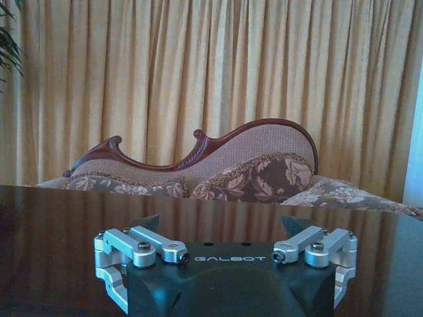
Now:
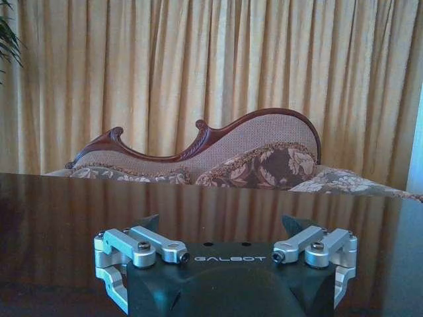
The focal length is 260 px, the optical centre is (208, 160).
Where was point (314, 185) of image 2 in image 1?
[310, 196]
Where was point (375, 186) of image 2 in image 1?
[371, 198]
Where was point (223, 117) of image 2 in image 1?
[221, 127]
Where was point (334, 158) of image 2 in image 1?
[331, 168]
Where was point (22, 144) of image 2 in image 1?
[21, 151]
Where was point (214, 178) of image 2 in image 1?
[211, 188]
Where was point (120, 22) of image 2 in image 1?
[120, 32]
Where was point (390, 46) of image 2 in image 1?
[386, 58]
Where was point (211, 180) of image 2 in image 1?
[209, 190]
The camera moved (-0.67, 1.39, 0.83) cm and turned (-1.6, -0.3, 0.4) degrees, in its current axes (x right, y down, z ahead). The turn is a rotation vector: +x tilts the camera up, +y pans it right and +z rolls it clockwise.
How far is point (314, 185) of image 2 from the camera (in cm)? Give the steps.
Same point in image 1: (310, 196)
Lens distortion: small
Corrected for the turn = (310, 196) rotated by (1.6, 0.3, -0.4) degrees = (311, 188)
Shift in x = 311 - 314 = -3 px, too small to triangulate
Estimated depth ≈ 119.3 cm
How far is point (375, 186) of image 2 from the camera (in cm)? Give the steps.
Same point in image 1: (371, 198)
Lens distortion: small
Corrected for the turn = (371, 198) rotated by (1.6, 0.3, -0.4) degrees = (373, 190)
Shift in y = 190 - 186 = 4 px, too small to triangulate
Estimated depth ≈ 107.3 cm
